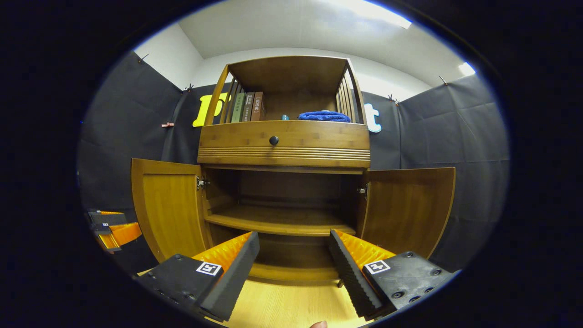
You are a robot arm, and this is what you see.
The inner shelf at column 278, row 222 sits 50 centimeters from the camera.
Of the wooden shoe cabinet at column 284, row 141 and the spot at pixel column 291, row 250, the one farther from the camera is the spot at pixel column 291, row 250.
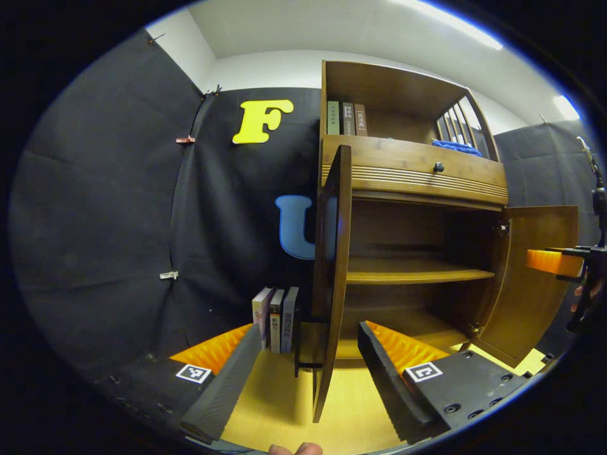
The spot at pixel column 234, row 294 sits 87 centimeters from the camera.
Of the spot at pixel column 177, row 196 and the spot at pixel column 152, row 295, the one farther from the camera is the spot at pixel column 177, row 196.
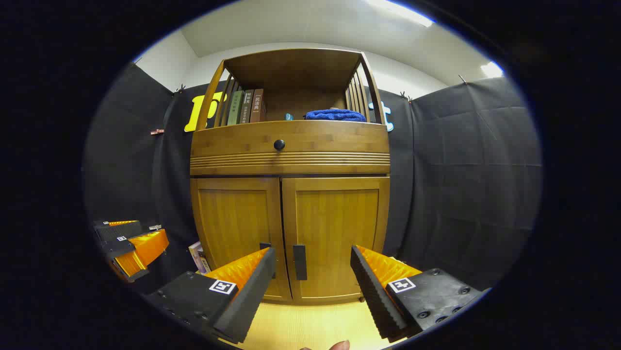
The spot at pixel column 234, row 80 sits 52 centimeters from the camera.
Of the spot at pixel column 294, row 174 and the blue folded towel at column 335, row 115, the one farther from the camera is the blue folded towel at column 335, row 115.
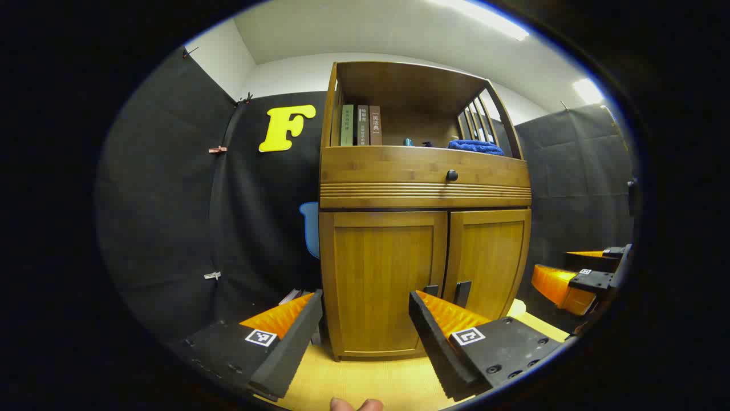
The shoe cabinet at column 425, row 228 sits 38 centimeters from the camera.
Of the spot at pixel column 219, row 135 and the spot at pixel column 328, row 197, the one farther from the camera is the spot at pixel column 219, row 135.
